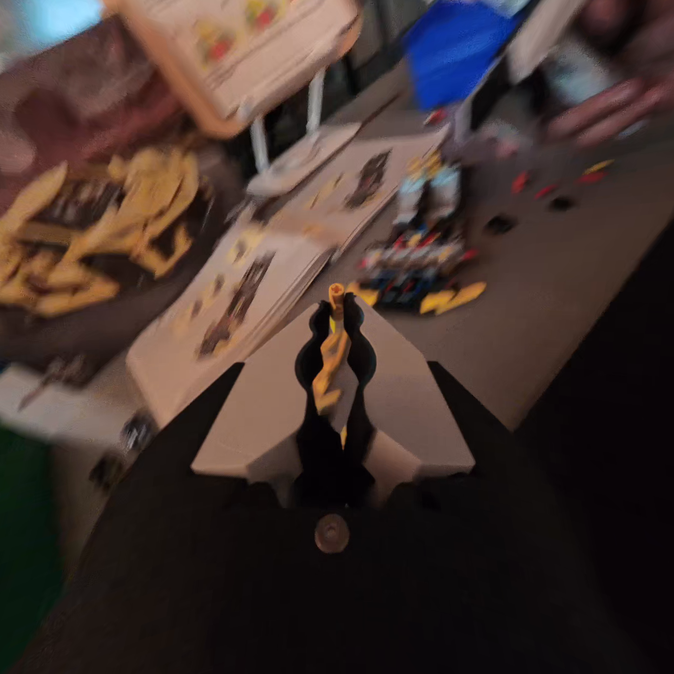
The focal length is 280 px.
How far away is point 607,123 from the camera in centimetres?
20.8

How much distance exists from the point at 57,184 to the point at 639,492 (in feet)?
1.72

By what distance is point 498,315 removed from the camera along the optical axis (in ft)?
0.71

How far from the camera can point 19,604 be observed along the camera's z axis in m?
0.19

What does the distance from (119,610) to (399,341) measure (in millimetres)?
94

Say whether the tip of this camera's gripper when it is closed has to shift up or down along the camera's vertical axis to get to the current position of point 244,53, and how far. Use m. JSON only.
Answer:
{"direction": "up", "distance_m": 0.393}

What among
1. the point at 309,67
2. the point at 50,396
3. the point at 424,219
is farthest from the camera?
the point at 309,67

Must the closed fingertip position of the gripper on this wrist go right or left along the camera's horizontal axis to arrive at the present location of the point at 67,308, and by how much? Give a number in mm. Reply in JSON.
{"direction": "left", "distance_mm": 329}

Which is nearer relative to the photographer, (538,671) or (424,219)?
(538,671)

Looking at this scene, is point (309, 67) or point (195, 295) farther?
point (309, 67)

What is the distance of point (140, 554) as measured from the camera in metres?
0.05

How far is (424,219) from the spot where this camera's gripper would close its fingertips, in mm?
187

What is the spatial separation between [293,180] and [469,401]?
1.823 ft

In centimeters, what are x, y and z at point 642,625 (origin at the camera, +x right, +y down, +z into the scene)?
(10.9, 10.3, 10.1)

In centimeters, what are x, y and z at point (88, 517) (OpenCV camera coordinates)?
(-22.2, 16.1, 25.2)

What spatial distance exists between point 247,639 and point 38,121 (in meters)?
0.46

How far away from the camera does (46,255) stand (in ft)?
1.04

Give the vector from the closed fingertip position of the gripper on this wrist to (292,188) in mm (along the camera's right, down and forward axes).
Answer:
(-82, -256, 363)

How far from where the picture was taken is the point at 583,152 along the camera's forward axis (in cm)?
28.2

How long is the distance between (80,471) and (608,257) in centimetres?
51.2

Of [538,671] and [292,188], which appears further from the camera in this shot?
[292,188]

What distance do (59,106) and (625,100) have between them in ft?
1.64

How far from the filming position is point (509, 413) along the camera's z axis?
0.17 metres

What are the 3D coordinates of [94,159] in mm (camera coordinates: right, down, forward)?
(-275, -202, 321)

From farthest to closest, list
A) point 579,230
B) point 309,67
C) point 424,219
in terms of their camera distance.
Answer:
point 309,67, point 424,219, point 579,230

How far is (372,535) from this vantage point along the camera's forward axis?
0.162 ft

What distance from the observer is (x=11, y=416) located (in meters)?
0.41
